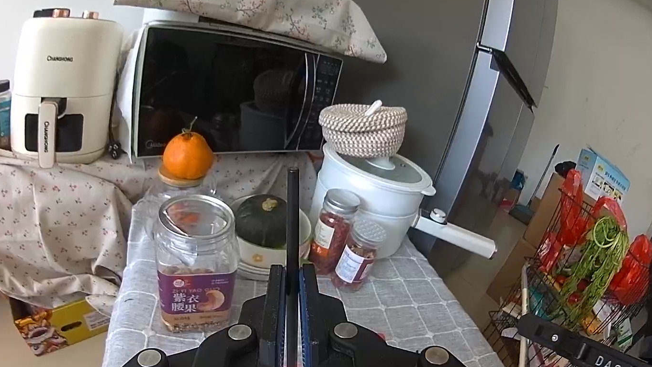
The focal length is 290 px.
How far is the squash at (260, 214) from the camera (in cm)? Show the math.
True size ≈ 8.6 cm
Edges: (260, 246), (261, 194)
Size in pixels = √((261 - 260)² + (246 - 194)²) = 52 px
Depth = focal length × true size / size in pixels = 290 × 8.6 / 52 = 48.0 cm
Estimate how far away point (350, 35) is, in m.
0.591
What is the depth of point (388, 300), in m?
0.487
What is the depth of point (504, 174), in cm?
101.8
